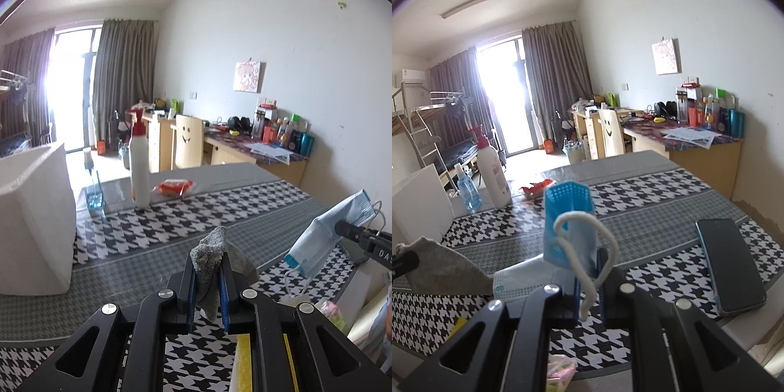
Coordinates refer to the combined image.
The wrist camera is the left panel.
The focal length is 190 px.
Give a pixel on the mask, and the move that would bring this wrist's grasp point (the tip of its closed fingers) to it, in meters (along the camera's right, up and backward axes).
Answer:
(326, 238), offset (0.159, -0.008, -0.063)

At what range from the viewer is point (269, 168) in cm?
79.7

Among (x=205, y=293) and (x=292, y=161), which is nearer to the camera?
(x=205, y=293)

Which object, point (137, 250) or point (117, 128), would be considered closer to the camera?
point (137, 250)

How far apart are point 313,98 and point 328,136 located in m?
0.278

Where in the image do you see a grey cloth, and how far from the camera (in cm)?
(210, 250), 10.8 cm

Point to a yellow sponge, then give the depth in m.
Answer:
(243, 362), 0.115 m

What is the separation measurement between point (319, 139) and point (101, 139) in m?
3.384

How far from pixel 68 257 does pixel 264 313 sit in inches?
10.67

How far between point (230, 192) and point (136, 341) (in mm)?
443

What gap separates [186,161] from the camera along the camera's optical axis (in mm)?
1324

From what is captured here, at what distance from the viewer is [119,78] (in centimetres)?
278.4

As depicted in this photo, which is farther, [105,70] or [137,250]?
[105,70]

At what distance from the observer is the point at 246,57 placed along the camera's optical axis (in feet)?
4.146

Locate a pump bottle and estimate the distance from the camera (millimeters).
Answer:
(140,178), 341 millimeters

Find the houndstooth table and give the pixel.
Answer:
(175, 223)

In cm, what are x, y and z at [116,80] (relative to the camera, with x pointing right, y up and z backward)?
(-151.4, 219.3, -275.7)

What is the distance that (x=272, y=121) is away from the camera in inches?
46.70

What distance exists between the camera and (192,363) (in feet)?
0.438

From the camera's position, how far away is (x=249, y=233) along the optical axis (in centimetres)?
33.1

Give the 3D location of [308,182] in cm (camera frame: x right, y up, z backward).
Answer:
(76.5, 10.9, -110.9)

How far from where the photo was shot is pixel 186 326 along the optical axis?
0.194ft

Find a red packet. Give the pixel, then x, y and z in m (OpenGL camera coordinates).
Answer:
[174, 187], at (-0.049, 0.020, -0.419)
